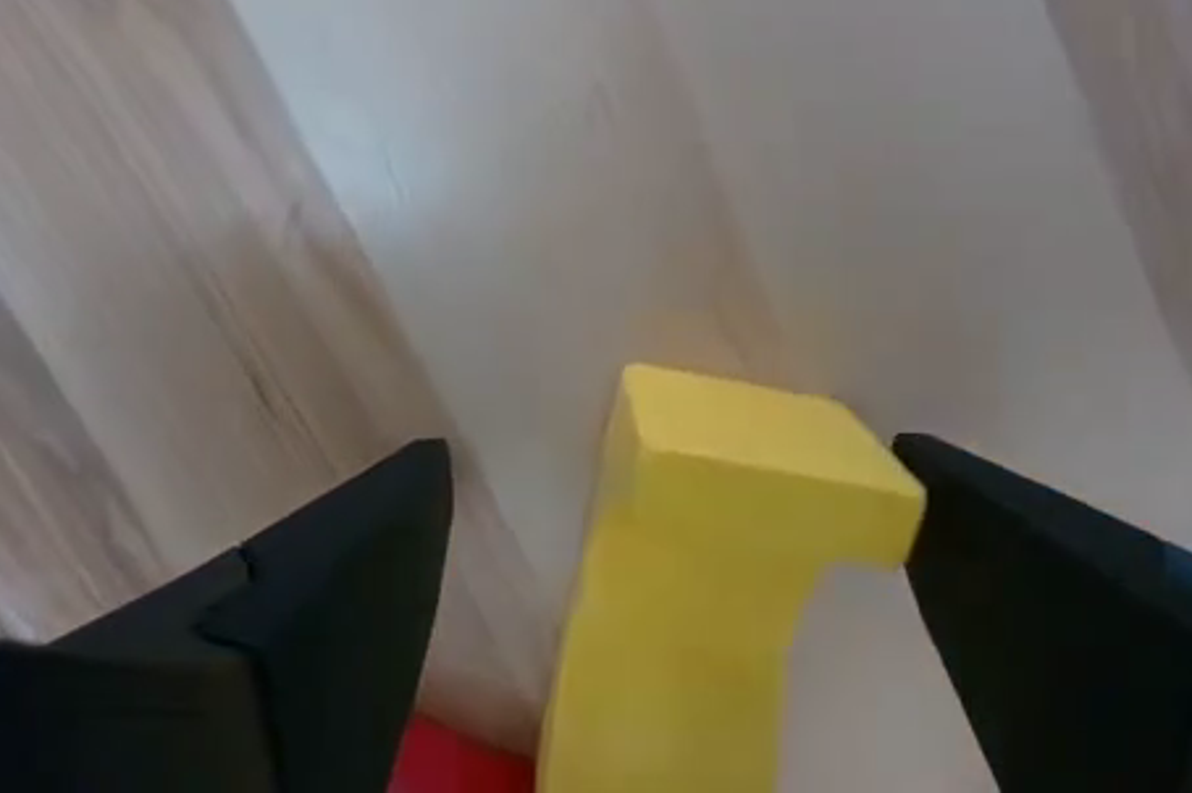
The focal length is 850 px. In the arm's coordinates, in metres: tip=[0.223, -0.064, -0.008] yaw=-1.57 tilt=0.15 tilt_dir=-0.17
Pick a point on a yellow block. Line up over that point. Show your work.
Yellow block: at (715, 557)
Where the gripper would land: (670, 477)
Offset right in the picture ≈ 0.002 m
Offset up in the picture ≈ 0.002 m
Picture right, in the arm's axes = (cos(yaw), sin(yaw)) = (cos(-1.57), sin(-1.57)) = (0.001, -1.000)
Picture up, in the arm's axes = (-sin(yaw), cos(yaw)) = (1.000, 0.001)
Move = offset right × picture right + offset up × picture up = 0.002 × (0.001, -1.000) + 0.002 × (1.000, 0.001) = (0.002, -0.002) m
New position = tip + move = (0.223, -0.064) + (0.002, -0.002) = (0.225, -0.066) m
Distance to move = √(0.002² + (-0.002)²) = 0.003 m
Lined up before moving (within 0.02 m)? 0.003 < 0.02, so yes
